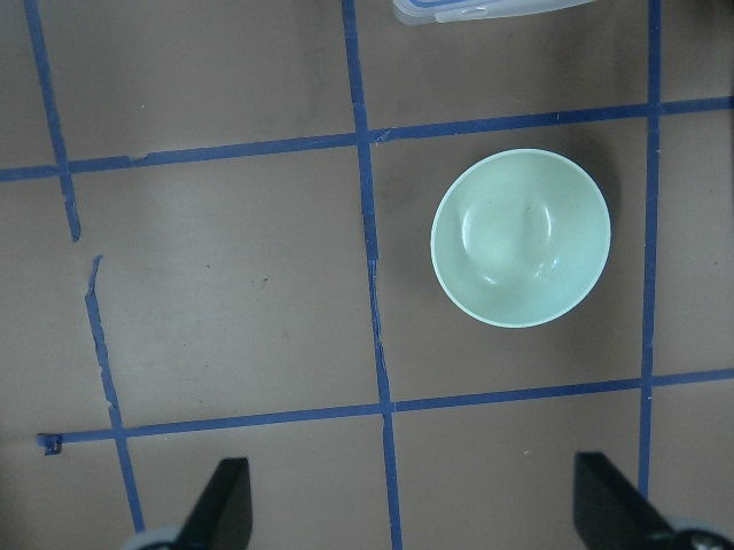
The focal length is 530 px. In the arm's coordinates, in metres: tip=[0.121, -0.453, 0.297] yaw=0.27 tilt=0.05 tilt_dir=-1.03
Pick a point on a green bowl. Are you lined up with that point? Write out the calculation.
Green bowl: pixel (521, 234)
Going straight down, the gripper lands at: (379, 286)
Offset right in the picture ≈ 0.122 m
Offset up in the picture ≈ 0.042 m
Picture right, in the arm's axes = (cos(yaw), sin(yaw)) = (cos(0.27), sin(0.27)) = (0.964, 0.267)
Picture up, in the arm's axes = (-sin(yaw), cos(yaw)) = (-0.267, 0.964)
Move = offset right × picture right + offset up × picture up = 0.122 × (0.964, 0.267) + 0.042 × (-0.267, 0.964) = (0.106, 0.073) m
Target = tip + move = (0.121, -0.453) + (0.106, 0.073) = (0.227, -0.380) m
Length of the move = √(0.106² + 0.073²) = 0.129 m
Lined up (within 0.02 m)? 0.129 ≥ 0.02, so no
